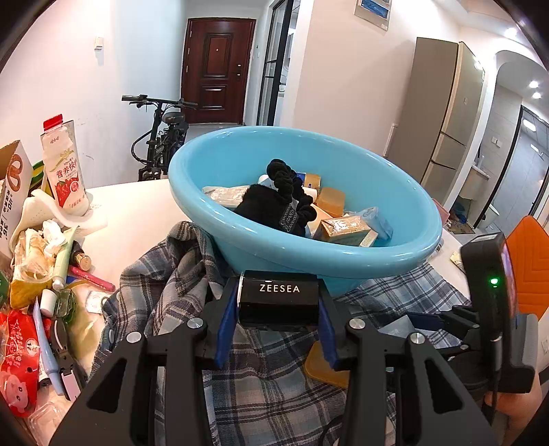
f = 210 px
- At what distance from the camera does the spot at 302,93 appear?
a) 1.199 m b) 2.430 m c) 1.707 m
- a
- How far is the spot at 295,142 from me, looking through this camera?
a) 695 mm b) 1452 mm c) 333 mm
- c
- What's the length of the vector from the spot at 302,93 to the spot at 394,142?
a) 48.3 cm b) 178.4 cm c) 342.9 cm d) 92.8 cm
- d
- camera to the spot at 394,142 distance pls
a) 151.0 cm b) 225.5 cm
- a
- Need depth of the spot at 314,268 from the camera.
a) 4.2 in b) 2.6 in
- a
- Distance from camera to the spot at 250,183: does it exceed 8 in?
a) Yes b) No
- a
